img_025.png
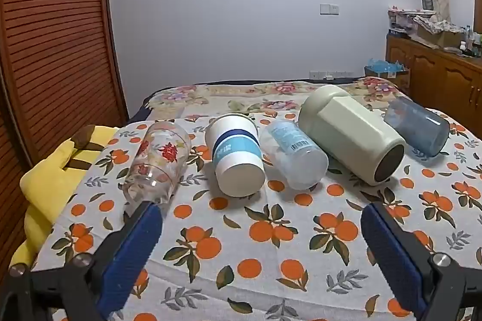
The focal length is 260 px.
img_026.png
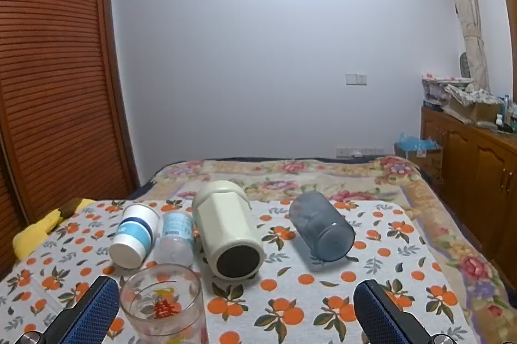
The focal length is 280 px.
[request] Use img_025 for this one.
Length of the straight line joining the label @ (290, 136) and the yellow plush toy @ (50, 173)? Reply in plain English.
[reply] The segment joining the label @ (290, 136) and the yellow plush toy @ (50, 173) has a length of 49.1 cm.
